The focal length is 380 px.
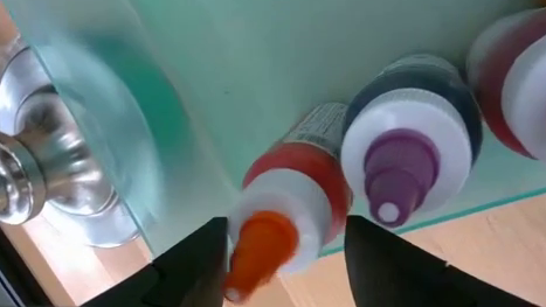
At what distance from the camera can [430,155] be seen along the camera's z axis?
0.306 ft

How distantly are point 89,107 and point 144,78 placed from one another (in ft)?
0.15

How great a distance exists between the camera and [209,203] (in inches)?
8.80

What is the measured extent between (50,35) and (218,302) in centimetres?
14.8

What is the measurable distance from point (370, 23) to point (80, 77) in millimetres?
134

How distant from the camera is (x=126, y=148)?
7.13 inches

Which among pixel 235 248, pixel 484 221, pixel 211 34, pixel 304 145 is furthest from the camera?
pixel 211 34

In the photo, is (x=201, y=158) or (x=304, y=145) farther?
(x=201, y=158)

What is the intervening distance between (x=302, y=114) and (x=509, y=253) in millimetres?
116

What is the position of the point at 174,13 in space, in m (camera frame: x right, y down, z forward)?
(-0.054, -0.077, 0.209)

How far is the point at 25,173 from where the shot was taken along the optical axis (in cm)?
17.5

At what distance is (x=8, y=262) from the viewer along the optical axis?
32.4cm

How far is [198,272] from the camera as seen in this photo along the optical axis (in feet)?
0.23

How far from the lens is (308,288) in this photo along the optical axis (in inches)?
8.78

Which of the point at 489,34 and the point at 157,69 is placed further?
the point at 157,69

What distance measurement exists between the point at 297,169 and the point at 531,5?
0.12 metres

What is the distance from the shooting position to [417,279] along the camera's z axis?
6.7 centimetres

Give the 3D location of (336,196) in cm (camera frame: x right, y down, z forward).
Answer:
(1.9, 1.3, 11.3)

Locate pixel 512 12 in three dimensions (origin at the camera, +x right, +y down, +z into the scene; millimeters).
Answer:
(92, -54, 151)

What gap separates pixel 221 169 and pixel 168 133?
3.7cm

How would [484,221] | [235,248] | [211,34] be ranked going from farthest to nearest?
[211,34], [484,221], [235,248]

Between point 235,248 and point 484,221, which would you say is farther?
point 484,221

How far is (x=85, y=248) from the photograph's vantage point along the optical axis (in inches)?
11.47
